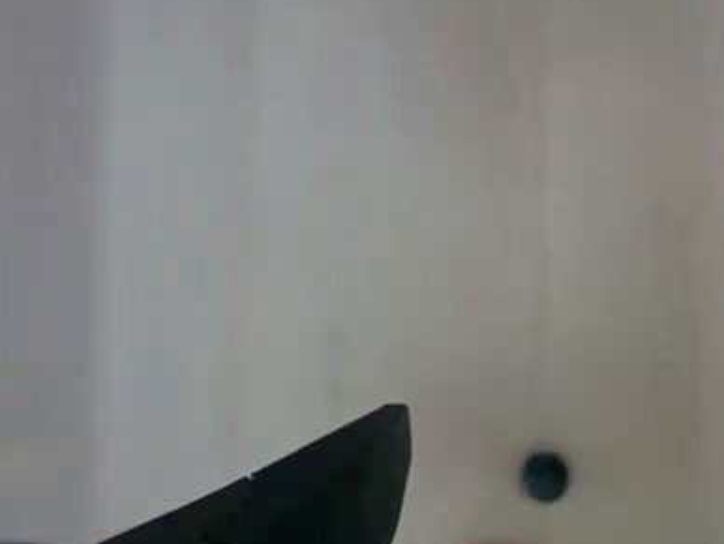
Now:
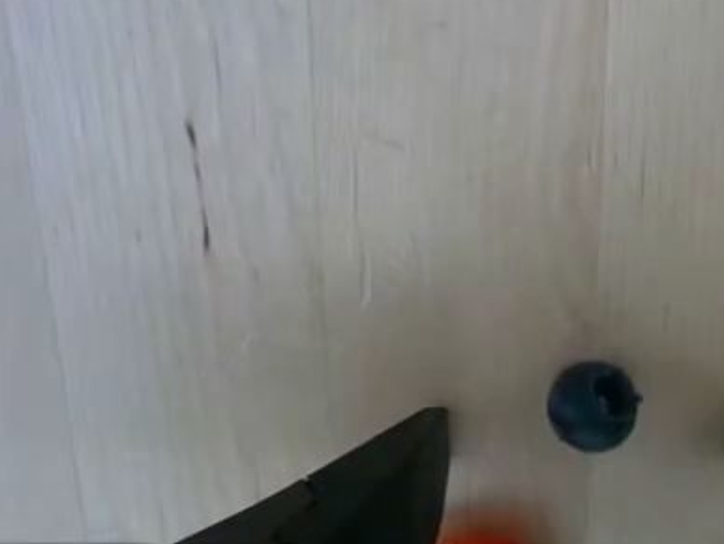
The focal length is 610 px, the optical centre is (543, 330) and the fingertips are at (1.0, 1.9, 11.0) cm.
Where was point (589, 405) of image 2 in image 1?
[543, 474]
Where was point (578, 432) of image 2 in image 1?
[536, 491]
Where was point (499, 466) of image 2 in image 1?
[490, 519]
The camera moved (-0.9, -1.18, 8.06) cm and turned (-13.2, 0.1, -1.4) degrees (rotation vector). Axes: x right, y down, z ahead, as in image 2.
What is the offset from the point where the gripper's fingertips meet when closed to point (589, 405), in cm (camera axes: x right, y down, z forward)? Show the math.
In image 1: (543, 474)
Lens distortion: small
Without the rotation = (543, 474) rotated by (13.2, -0.1, 1.4) degrees = (540, 331)
Parallax in y = 331 − 405 = -74 px
Pixels from centre = 331 − 330 = 1 px
Depth = (focal length × move down − pixels from centre × move ahead) / parallax = (610 × (-1.18) − 1 × 8.06) / (-74) = (-719.8 − 8.06) / (-74) = -727.86 / (-74) = 9.8 cm
Right of the camera = (x − centre x) × depth / focal length = (589 − 543) × 9.8 / 610 = 0.7 cm
Down from the camera = (y − centre y) × depth / focal length = (405 − 330) × 9.8 / 610 = 1.2 cm
From the fingertips = (right, down, depth) − fingertips = (0.7, 1.2, 9.8) − (1.0, 1.9, 11.0) = (-0.3, -0.7, -1.2) cm
Would closing now pinch that exact spot? maybe
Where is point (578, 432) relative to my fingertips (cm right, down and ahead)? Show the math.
In image 1: (536, 491)
Lens distortion: small
Without the rotation = (536, 491) rotated by (13.2, -0.1, 1.4) degrees = (533, 347)
Parallax in y = 347 − 432 = -85 px
Pixels from centre = 347 − 330 = 17 px
Depth = (focal length × move down − pixels from centre × move ahead) / parallax = (610 × (-1.18) − 17 × 8.06) / (-85) = (-719.8 − 137.02) / (-85) = -856.82 / (-85) = 10.1 cm
Right of the camera = (x − centre x) × depth / focal length = (578 − 543) × 10.1 / 610 = 0.6 cm
Down from the camera = (y − centre y) × depth / focal length = (432 − 330) × 10.1 / 610 = 1.7 cm
From the fingertips = (right, down, depth) − fingertips = (0.6, 1.7, 10.1) − (1.0, 1.9, 11.0) = (-0.4, -0.2, -0.9) cm
Would closing now pinch that exact spot? yes
